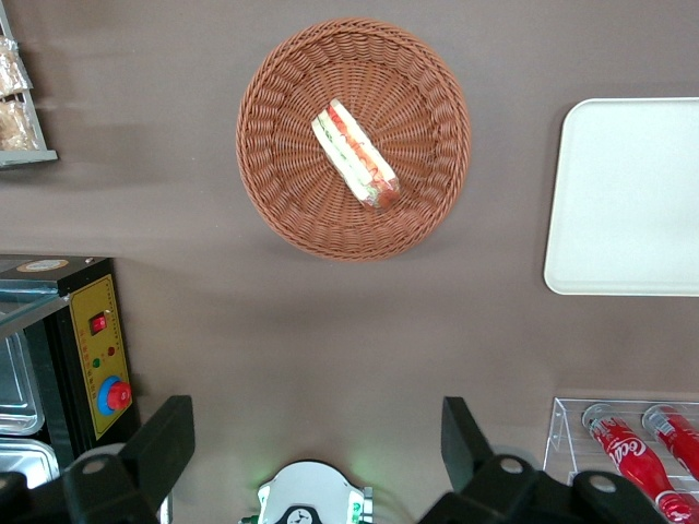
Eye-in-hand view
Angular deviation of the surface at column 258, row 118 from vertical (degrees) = 34
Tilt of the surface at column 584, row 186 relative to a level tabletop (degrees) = 0
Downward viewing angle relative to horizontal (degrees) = 73
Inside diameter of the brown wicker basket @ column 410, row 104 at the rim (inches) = 10.7
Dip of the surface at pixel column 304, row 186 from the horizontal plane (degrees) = 2
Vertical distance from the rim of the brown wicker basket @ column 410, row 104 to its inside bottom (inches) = 1.8
